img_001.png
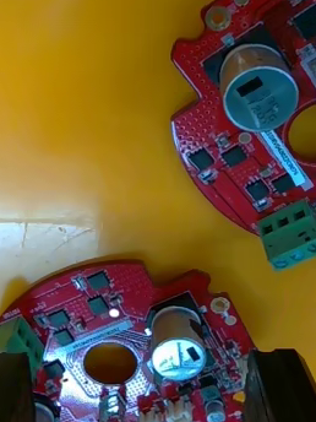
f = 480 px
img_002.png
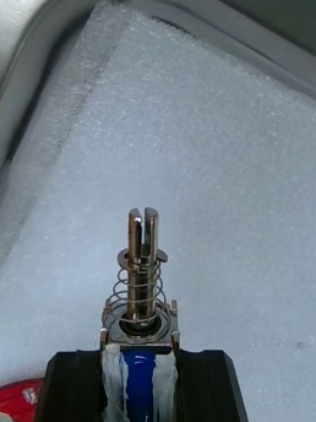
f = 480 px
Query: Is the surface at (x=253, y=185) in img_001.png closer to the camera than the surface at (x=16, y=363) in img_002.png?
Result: Yes.
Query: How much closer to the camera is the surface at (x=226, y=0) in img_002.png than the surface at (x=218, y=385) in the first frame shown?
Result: 81 mm.
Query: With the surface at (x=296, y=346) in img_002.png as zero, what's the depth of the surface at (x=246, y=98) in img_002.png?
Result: -35 mm.
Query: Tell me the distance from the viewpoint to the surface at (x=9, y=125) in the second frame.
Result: 114 mm.
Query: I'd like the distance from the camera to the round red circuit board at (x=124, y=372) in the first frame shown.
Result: 177 mm.
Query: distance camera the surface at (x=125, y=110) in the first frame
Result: 124 mm.
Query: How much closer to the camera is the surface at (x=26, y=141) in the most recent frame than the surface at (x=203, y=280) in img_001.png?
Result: 25 mm.
